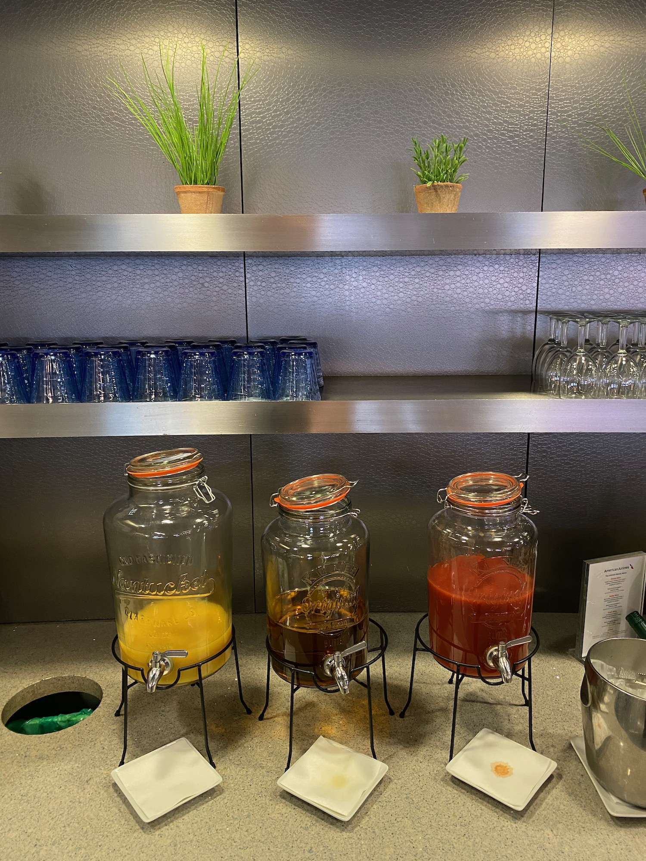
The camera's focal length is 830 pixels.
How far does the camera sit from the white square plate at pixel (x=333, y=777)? 1.22 m.
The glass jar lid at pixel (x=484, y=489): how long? 0.13 m.
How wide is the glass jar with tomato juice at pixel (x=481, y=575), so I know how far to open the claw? 0.16 m.
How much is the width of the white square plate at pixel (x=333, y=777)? 0.15 m.
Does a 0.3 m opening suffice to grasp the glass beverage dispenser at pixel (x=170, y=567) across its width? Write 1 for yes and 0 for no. 1
